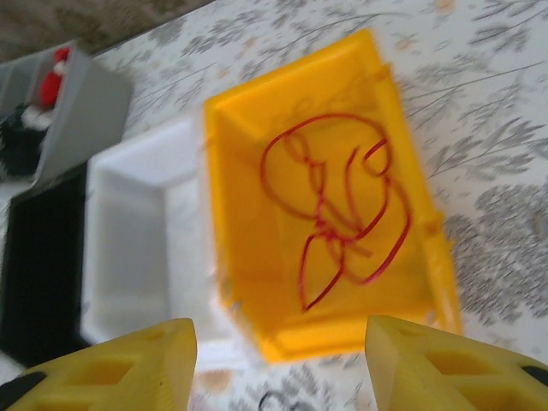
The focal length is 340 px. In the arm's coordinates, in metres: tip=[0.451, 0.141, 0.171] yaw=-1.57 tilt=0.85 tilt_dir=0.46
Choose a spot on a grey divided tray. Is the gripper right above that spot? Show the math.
Grey divided tray: at (90, 111)
Going straight down, the gripper lands at: (382, 317)
Error right in the picture ≈ -0.272 m
Error up in the picture ≈ 0.213 m
Picture right, in the arm's axes = (cos(yaw), sin(yaw)) = (cos(-1.57), sin(-1.57)) = (0.001, -1.000)
Picture up, in the arm's axes = (-sin(yaw), cos(yaw)) = (1.000, 0.001)
Move = error right × picture right + error up × picture up = -0.272 × (0.001, -1.000) + 0.213 × (1.000, 0.001) = (0.213, 0.272) m
Goal = tip + move = (0.451, 0.141) + (0.213, 0.272) = (0.664, 0.413) m
Length of the move = √(0.213² + 0.272²) = 0.345 m
Lined up (within 0.02 m)? 0.345 ≥ 0.02, so no
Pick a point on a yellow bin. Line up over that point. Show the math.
Yellow bin: at (271, 278)
Going straight down, the gripper lands at: (382, 317)
Error right in the picture ≈ -0.066 m
Error up in the picture ≈ 0.027 m
Picture right, in the arm's axes = (cos(yaw), sin(yaw)) = (cos(-1.57), sin(-1.57)) = (0.001, -1.000)
Picture up, in the arm's axes = (-sin(yaw), cos(yaw)) = (1.000, 0.001)
Move = error right × picture right + error up × picture up = -0.066 × (0.001, -1.000) + 0.027 × (1.000, 0.001) = (0.027, 0.066) m
Goal = tip + move = (0.451, 0.141) + (0.027, 0.066) = (0.478, 0.207) m
Length of the move = √(0.027² + 0.066²) = 0.071 m
Lined up before the move (within 0.02 m)? 0.071 ≥ 0.02, so no
